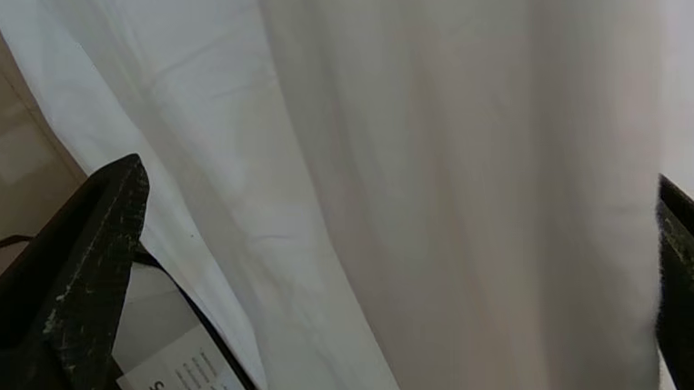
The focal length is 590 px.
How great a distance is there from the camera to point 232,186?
0.329m

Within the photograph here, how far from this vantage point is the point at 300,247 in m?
0.325

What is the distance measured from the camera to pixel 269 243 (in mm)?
330

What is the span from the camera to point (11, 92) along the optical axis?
82.0cm

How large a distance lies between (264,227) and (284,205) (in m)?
0.018

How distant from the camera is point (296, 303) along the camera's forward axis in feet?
1.092

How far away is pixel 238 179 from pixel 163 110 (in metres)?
0.060

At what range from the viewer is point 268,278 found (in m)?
0.338

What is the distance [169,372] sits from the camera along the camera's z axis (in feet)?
1.875

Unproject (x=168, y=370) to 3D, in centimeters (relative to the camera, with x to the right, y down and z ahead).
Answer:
(-17.7, 17.3, 57.1)

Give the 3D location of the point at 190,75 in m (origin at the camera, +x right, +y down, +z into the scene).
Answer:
(-0.089, -0.067, 0.327)

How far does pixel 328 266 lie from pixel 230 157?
0.268ft

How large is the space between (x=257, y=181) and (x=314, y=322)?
0.280 ft

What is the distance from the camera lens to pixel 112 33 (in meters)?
0.337

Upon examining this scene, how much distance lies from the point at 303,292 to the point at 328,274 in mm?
20

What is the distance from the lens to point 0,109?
811mm

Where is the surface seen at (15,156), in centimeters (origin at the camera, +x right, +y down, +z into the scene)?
(-46.5, -5.3, 80.2)
